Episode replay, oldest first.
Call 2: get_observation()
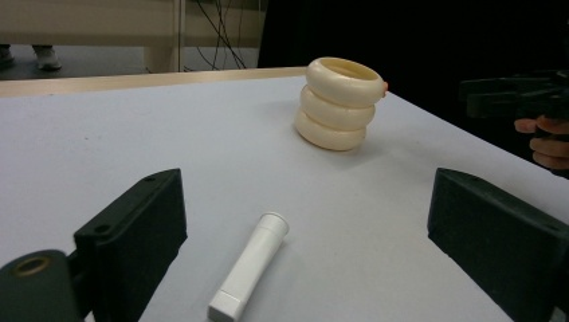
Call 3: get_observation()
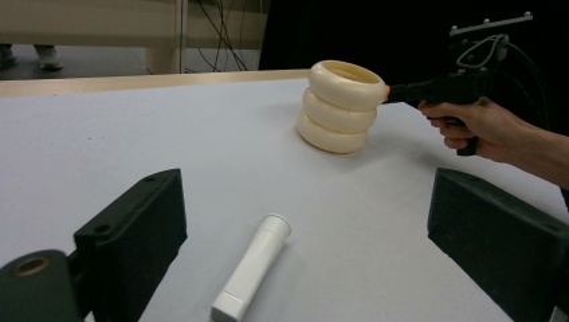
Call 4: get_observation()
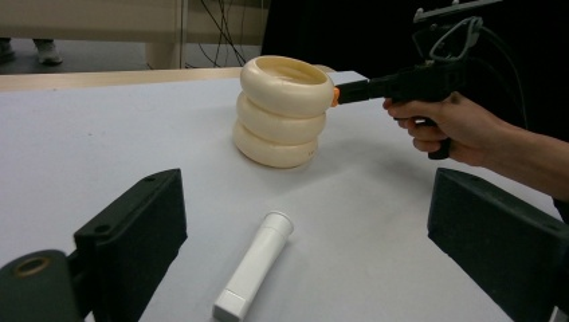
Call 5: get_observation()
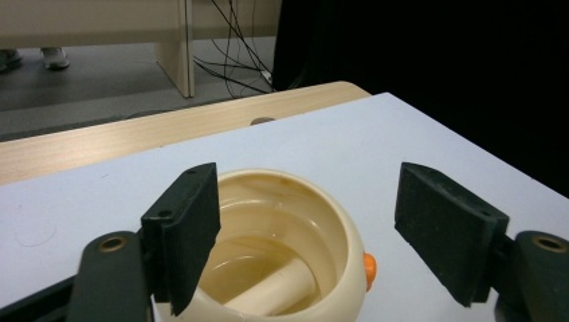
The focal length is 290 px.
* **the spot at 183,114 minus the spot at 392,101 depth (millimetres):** -99
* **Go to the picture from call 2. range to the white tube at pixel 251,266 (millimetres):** 206
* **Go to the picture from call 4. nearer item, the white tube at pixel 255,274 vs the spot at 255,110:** white tube at pixel 255,274
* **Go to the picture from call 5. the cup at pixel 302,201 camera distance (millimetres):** 172
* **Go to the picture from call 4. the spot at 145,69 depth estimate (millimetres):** 2126
